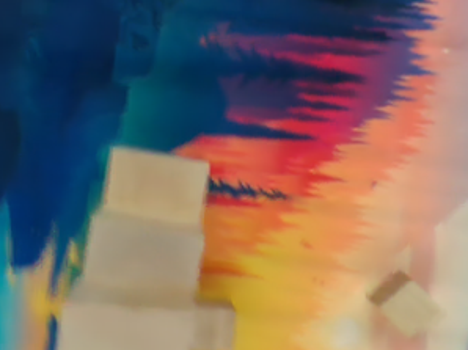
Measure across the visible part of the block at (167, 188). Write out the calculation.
Real size ≈ 6.0 cm
Edges: (106, 177), (205, 195)
Apparent size = √((205 − 106)² + (195 − 177)²) = 101 px
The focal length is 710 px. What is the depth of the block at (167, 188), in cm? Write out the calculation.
Distance = focal length × real size / apparent size = 710 × 6.0 / 101 = 42.2 cm
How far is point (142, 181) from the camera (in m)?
0.420
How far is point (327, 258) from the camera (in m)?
0.491
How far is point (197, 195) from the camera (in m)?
0.423
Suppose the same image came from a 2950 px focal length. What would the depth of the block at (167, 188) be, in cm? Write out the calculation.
Distance = focal length × real size / apparent size = 2950 × 6.0 / 101 = 175.2 cm
